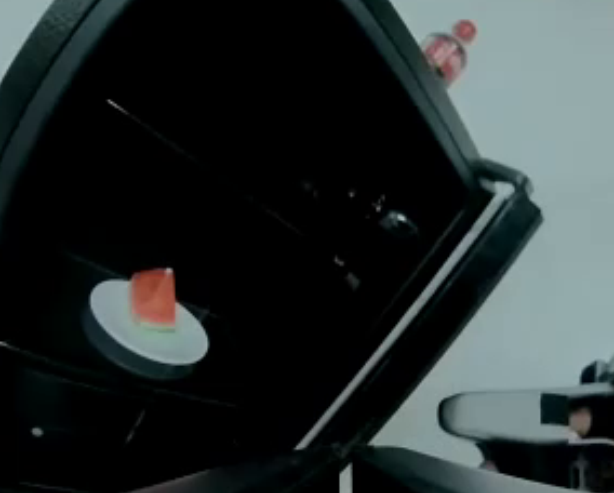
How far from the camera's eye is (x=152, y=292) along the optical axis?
0.394 metres

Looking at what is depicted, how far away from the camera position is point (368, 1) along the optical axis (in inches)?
7.94

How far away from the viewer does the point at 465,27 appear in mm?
356

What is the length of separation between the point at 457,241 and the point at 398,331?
11.9 centimetres

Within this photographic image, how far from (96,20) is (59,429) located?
2.419 feet

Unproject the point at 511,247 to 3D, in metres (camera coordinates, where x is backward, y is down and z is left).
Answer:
(-0.311, -0.002, -0.219)

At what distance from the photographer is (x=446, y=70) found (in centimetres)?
34.8

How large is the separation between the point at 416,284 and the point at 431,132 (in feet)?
0.517

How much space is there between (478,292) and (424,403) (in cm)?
42.2

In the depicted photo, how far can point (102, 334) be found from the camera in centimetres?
33.9

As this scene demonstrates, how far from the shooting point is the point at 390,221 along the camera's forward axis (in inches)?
14.20

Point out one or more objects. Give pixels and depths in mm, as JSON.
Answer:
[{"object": "plate", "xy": [150, 340], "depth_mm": 373}]

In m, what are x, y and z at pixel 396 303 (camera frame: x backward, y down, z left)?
(-0.342, 0.062, -0.097)

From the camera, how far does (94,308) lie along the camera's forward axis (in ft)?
1.162

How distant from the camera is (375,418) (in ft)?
1.088
